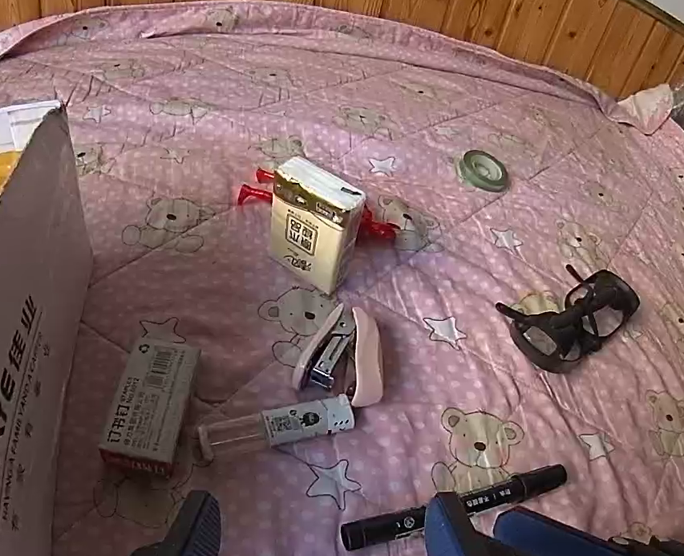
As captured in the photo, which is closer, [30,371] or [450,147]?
[30,371]

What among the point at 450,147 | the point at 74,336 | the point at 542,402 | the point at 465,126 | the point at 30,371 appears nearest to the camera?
the point at 30,371

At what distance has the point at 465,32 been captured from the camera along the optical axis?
65.8 cm

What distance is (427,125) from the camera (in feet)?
1.693

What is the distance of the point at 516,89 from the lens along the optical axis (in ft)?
2.237

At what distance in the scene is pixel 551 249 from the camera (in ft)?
1.334

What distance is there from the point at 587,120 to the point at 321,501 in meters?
0.703

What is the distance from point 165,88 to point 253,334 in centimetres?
33.2

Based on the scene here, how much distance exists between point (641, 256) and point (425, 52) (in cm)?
39.4

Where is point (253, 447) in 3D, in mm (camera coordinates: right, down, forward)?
(-45, 85, 235)

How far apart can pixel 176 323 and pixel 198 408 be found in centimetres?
5.9

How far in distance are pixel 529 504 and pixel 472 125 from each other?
16.76 inches

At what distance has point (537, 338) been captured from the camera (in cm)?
30.3

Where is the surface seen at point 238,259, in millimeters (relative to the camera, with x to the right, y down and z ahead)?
(-69, -13, 326)

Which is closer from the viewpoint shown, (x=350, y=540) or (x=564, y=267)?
(x=350, y=540)

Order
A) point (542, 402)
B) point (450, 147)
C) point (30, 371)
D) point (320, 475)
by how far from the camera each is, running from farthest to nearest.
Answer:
1. point (450, 147)
2. point (542, 402)
3. point (320, 475)
4. point (30, 371)

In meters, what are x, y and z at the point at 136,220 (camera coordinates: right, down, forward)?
(-0.148, -0.047, 0.337)

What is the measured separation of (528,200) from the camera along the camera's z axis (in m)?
0.454

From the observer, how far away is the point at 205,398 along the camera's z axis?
25.0 centimetres

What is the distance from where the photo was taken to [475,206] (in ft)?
1.395

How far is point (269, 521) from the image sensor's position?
21.0cm

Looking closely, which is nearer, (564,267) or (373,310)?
(373,310)

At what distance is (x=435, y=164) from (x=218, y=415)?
1.023ft
